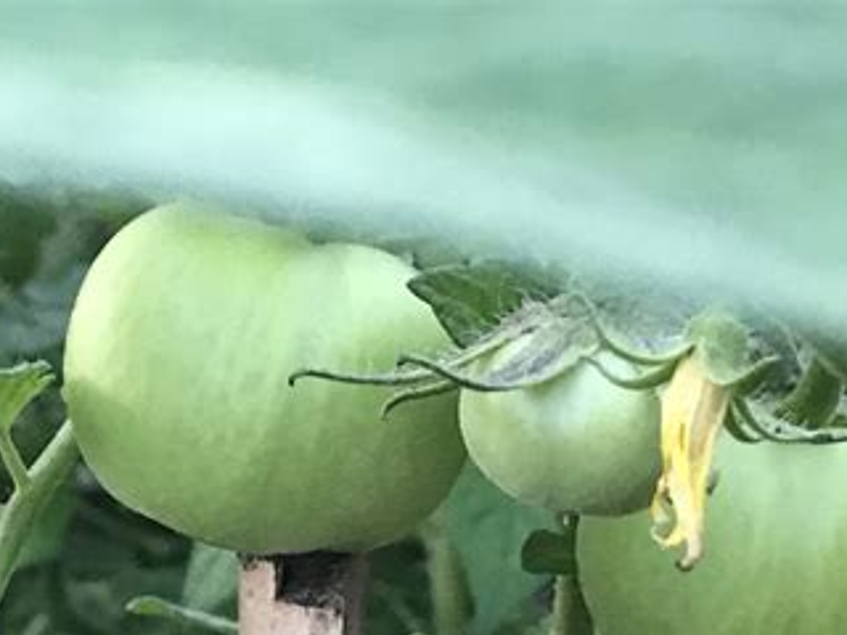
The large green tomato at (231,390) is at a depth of 56.8 cm.
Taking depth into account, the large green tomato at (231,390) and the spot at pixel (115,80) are 21.9 cm apart.
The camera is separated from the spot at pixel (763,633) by 58.6 cm.
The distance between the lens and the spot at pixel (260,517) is 57.7 cm.
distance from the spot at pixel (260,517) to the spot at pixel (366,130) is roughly 23.2 cm
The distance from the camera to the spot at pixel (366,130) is 35.1 cm.
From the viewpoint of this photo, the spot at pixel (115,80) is 35.0 cm away.
